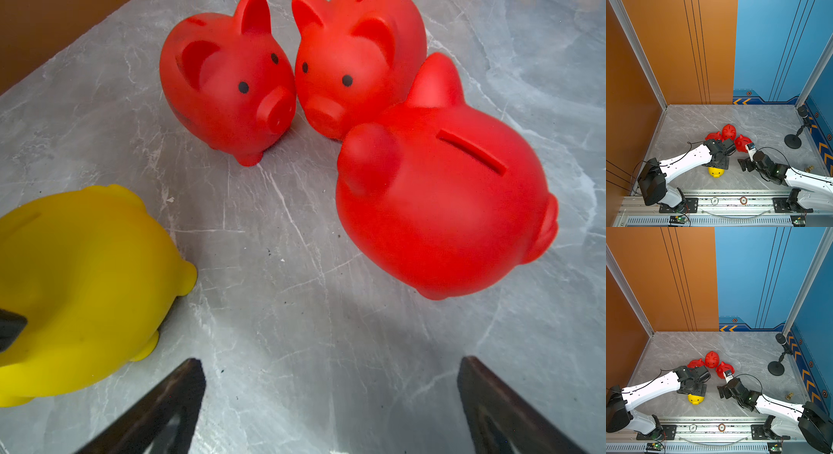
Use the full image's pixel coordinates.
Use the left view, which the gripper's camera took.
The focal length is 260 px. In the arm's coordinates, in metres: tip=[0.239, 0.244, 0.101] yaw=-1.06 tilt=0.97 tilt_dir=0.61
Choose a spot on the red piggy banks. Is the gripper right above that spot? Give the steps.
Red piggy banks: at (443, 207)
Where the gripper would land: (351, 375)
Gap right in the image ≈ 0.048 m
Gap up in the image ≈ 0.060 m
Image right, in the arm's axes = (cos(yaw), sin(yaw)) = (cos(-1.06), sin(-1.06)) = (0.489, -0.872)
Image up, in the arm's axes = (-sin(yaw), cos(yaw)) = (0.872, 0.489)
Move = gap right × image right + gap up × image up = 0.048 × (0.489, -0.872) + 0.060 × (0.872, 0.489) = (0.076, -0.013) m
Goal = tip + move = (0.239, 0.244) + (0.076, -0.013) = (0.315, 0.231) m
Length of the move = √(0.076² + (-0.013)²) = 0.077 m
Lined up (within 0.02 m)? 0.077 ≥ 0.02, so no
